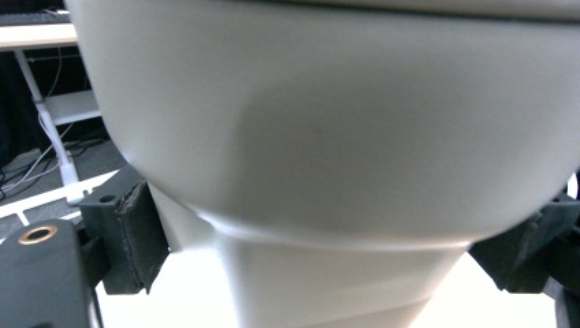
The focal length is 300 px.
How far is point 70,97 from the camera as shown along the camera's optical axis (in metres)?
1.572

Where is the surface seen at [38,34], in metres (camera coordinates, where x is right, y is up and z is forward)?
(-0.903, 0.466, 1.060)

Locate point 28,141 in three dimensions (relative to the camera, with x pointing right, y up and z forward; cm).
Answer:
(-143.8, 12.6, 161.5)

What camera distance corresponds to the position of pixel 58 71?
60.88 inches

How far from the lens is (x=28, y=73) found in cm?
135.4

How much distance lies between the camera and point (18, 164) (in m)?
1.594

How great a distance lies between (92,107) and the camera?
1661 mm

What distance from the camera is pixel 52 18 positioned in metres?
1.256

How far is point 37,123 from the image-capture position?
5.093 feet

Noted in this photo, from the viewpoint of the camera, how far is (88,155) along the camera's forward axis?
1.646m

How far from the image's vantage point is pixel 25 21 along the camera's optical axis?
3.911 feet
